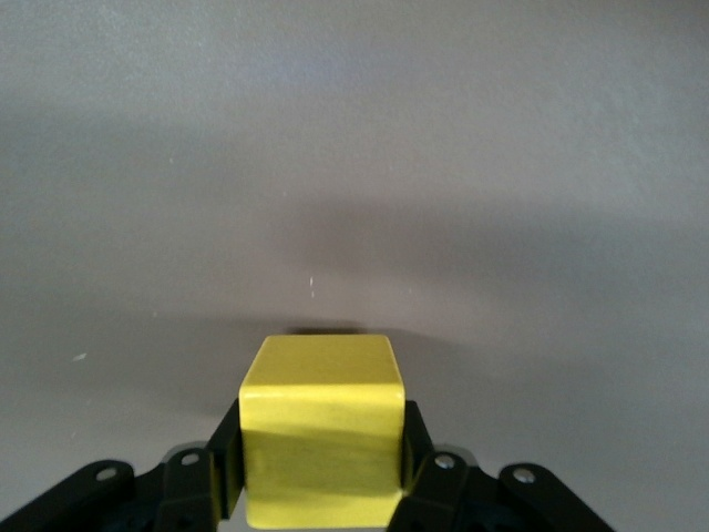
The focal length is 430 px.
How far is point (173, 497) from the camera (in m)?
0.099
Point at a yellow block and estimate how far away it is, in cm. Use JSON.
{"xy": [321, 396], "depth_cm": 12.7}
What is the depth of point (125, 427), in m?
0.203
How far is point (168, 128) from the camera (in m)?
0.164
